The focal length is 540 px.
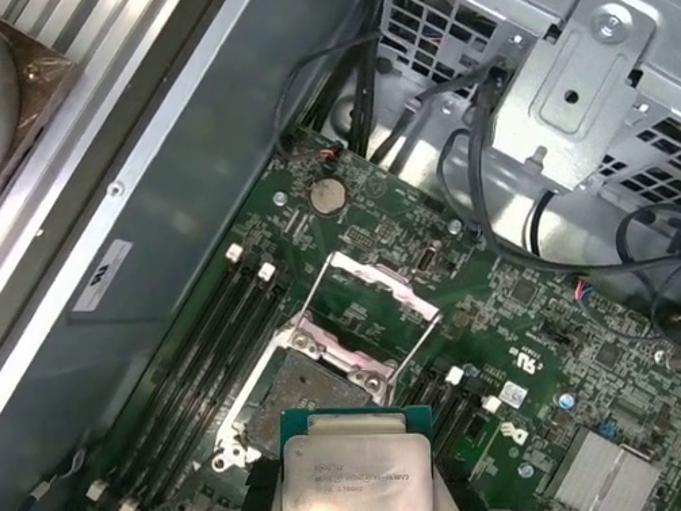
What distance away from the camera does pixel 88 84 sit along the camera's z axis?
1.117ft

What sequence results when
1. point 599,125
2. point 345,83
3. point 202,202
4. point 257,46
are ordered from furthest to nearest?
point 345,83
point 202,202
point 599,125
point 257,46

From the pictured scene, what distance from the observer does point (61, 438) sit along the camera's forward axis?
9.82 inches

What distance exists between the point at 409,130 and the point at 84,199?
21.5cm

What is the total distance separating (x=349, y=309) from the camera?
0.994 ft

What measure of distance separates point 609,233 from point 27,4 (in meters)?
0.397

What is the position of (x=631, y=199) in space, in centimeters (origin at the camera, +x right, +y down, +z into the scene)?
(17.4, -3.3, 32.5)

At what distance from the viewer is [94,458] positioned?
29.1 cm

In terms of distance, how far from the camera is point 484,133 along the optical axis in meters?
0.241

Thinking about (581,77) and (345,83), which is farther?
(345,83)

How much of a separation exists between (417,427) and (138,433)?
0.194 meters

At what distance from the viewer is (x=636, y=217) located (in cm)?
32.2

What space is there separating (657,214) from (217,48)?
0.280 m

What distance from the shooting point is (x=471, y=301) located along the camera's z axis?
0.996 feet

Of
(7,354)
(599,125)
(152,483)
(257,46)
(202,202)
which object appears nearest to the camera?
(7,354)

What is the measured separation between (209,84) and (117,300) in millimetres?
99

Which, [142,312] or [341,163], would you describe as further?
[341,163]

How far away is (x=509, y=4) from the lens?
0.238 m

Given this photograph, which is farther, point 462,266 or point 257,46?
point 462,266

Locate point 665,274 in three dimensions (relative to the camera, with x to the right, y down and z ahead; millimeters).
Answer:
(181, 11, 300)

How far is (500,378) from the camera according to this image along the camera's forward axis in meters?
0.299

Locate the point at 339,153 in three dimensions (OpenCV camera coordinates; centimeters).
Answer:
(-0.1, -5.6, 29.8)

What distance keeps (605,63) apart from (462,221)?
0.107m
